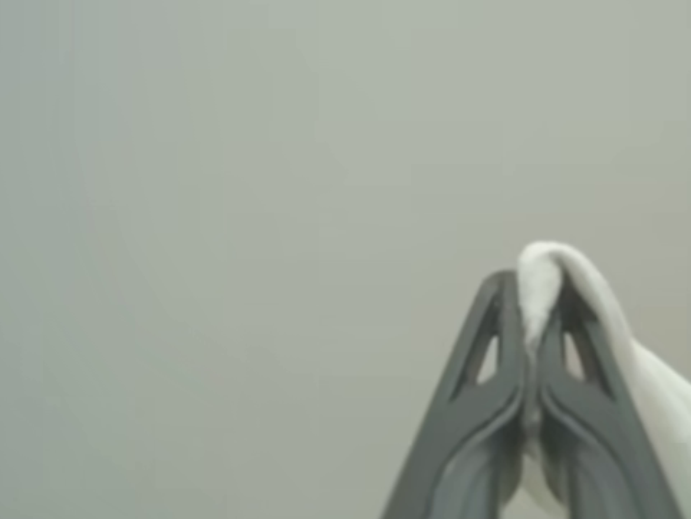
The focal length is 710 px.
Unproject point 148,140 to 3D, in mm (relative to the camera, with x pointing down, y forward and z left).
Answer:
(-77, 480, 121)

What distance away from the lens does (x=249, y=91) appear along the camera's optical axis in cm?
47.3

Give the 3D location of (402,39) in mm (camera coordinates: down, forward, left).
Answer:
(-147, 463, -39)

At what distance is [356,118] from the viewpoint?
0.471 meters

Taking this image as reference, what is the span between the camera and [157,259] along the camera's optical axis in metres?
0.492

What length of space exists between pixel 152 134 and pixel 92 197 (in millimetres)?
56

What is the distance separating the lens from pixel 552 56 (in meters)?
0.461

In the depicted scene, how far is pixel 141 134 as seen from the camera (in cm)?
47.9

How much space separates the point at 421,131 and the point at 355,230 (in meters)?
0.081

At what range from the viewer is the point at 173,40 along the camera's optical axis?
471 mm

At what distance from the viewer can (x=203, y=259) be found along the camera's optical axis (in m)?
0.491

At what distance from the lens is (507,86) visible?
0.465 m

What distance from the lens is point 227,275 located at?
49.2 cm

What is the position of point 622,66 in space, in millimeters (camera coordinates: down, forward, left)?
(-137, 460, -193)
